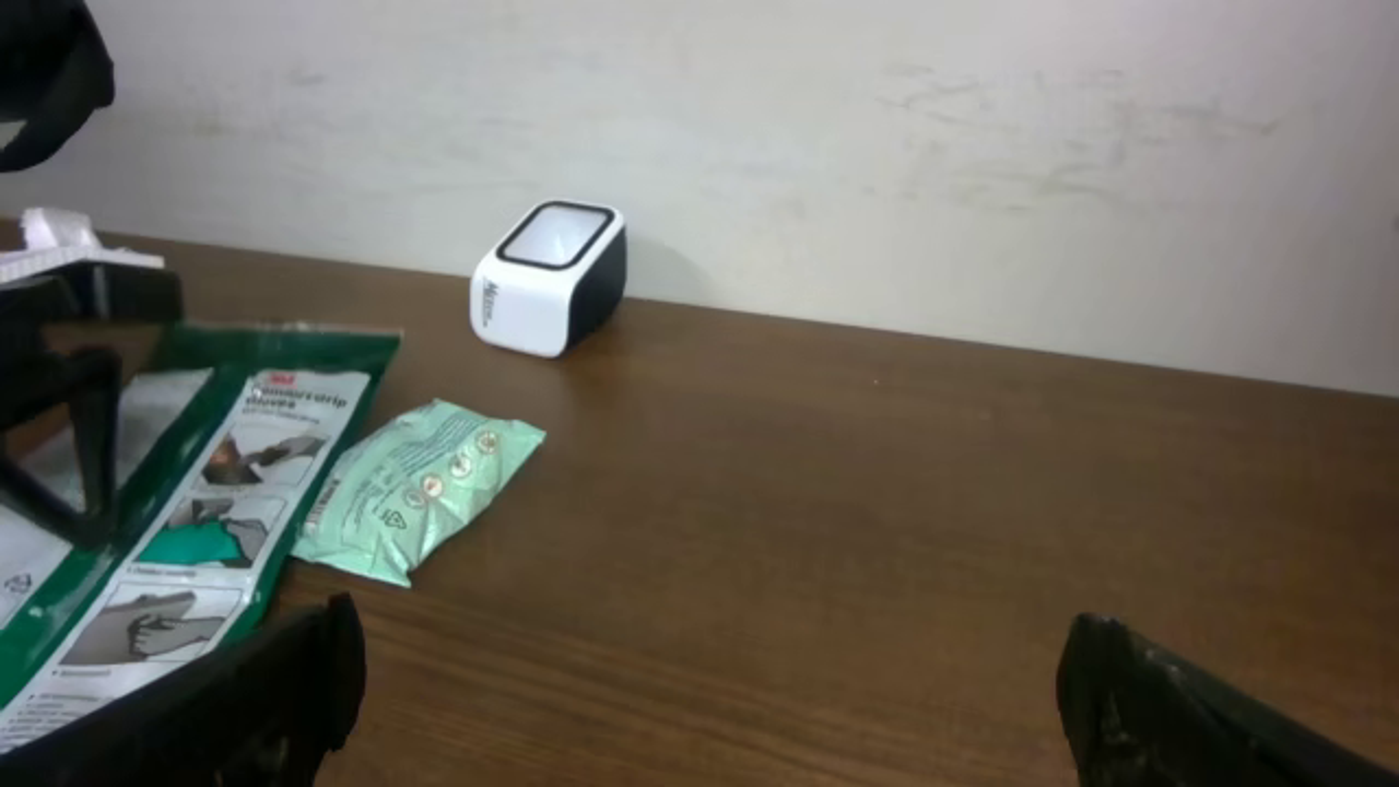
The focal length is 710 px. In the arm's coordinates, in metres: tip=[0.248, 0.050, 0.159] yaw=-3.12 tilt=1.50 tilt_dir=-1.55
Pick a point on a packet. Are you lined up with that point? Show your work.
Packet: pixel (420, 477)
Going straight down, the gripper lands: below the picture
Offset right in the picture ≈ -0.128 m
Offset up in the picture ≈ 0.211 m
Picture right, in the arm's axes = (cos(yaw), sin(yaw)) = (cos(-3.12), sin(-3.12)) = (-1.000, -0.022)
Picture up, in the arm's axes = (-sin(yaw), cos(yaw)) = (0.022, -1.000)
Move = offset right × picture right + offset up × picture up = -0.128 × (-1.000, -0.022) + 0.211 × (0.022, -1.000) = (0.133, -0.208) m
New position = tip + move = (0.248, 0.050) + (0.133, -0.208) = (0.381, -0.158) m
Length of the move = √(0.133² + (-0.208)²) = 0.247 m
Lined up (within 0.02 m)? 0.247 ≥ 0.02, so no
